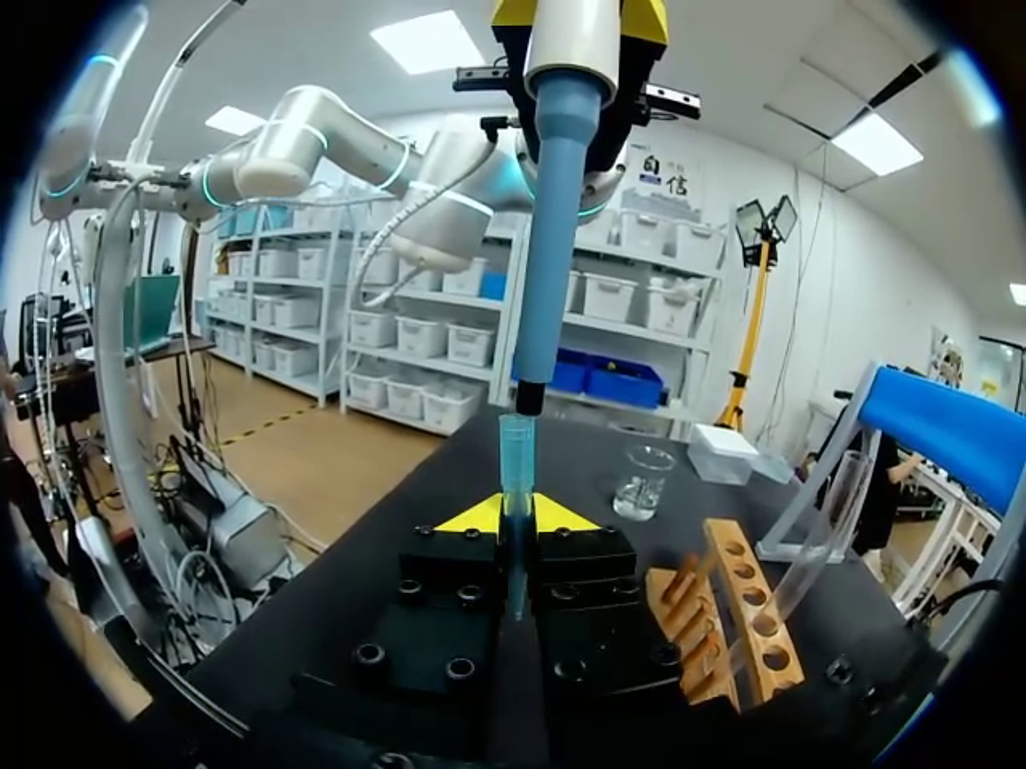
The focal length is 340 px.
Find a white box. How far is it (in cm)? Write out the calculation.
Location: (606, 297)
Endpoints: (585, 294), (631, 302)
Size in pixels = √((631 − 585)² + (302 − 294)²) = 47 px
Actual size ≈ 25.6 cm
Depth = focal length × actual size ÷ size in pixels = 340 × 25.6 ÷ 47 = 185.2 cm
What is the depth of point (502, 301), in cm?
189.8
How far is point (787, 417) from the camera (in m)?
2.01
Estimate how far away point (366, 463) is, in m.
1.72
